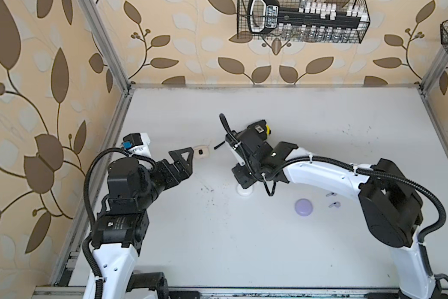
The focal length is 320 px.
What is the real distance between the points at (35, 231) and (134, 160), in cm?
41.2
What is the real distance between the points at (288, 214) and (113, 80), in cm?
81.6
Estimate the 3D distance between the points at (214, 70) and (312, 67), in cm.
37.0
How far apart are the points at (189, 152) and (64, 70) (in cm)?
48.0
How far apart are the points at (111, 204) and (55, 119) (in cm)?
43.3
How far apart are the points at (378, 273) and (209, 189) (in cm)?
51.2
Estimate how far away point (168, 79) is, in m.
1.25
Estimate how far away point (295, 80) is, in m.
1.24
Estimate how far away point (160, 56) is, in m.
1.17
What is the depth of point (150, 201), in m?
0.64
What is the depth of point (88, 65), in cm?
103.4
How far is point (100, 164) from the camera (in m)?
1.07
